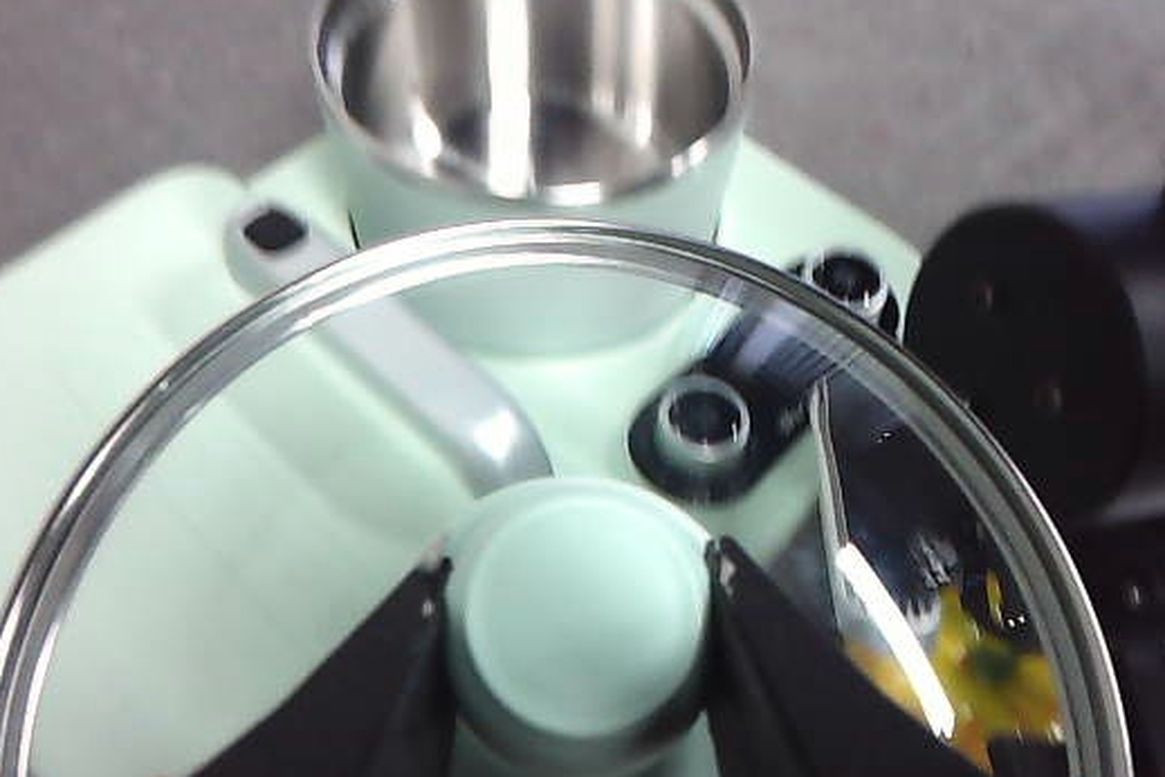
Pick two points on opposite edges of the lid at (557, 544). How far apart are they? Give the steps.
Real span ≈ 15.5 cm
Endpoints: (37, 544), (1058, 544)
Span in pixels = 1058 - 37 = 1021 px
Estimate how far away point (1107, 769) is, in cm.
14.4
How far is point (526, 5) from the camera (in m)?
0.428
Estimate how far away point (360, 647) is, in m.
0.096
